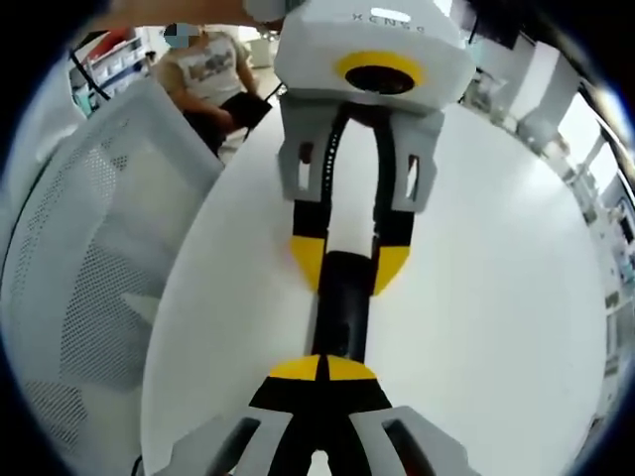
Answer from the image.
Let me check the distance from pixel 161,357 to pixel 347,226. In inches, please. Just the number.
8.1

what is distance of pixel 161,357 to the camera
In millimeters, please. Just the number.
126

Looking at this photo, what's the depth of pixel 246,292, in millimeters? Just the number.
157

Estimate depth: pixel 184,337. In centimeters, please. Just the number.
13.6

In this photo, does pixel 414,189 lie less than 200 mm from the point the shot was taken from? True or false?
true

